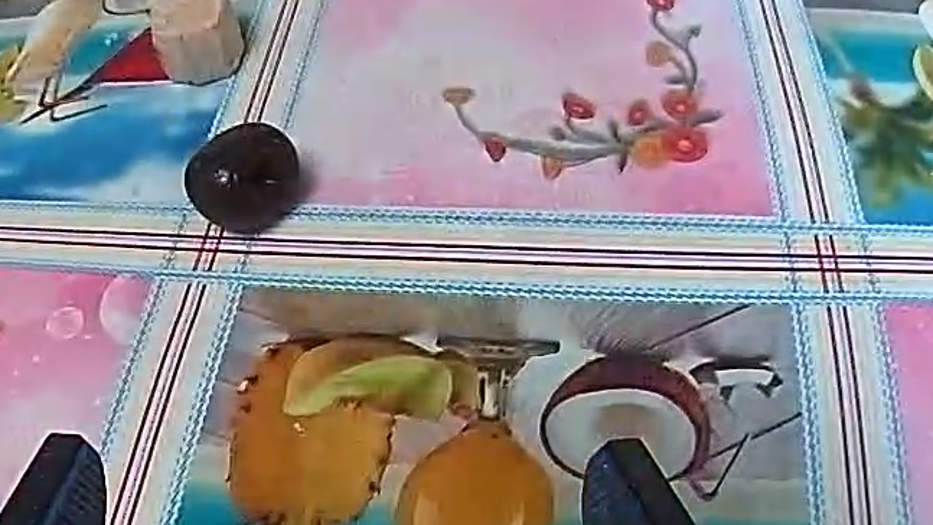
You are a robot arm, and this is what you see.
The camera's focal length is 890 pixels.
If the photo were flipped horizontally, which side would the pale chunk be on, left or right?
right
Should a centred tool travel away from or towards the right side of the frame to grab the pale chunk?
away from
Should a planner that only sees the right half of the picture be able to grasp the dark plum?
no
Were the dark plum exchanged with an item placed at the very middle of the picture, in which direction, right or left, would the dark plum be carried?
right
